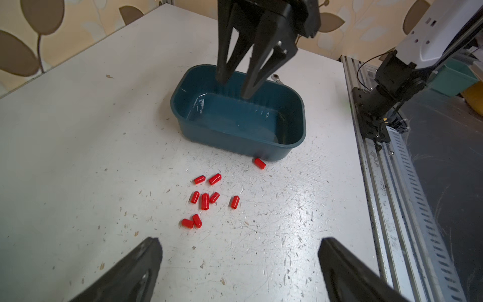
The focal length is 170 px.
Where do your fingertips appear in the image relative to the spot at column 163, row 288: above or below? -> above
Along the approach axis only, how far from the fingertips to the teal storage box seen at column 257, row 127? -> 29.3 centimeters
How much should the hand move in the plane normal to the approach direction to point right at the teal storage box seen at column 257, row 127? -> 3.7 centimeters right and 4.1 centimeters down
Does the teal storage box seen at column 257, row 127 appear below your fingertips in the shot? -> no
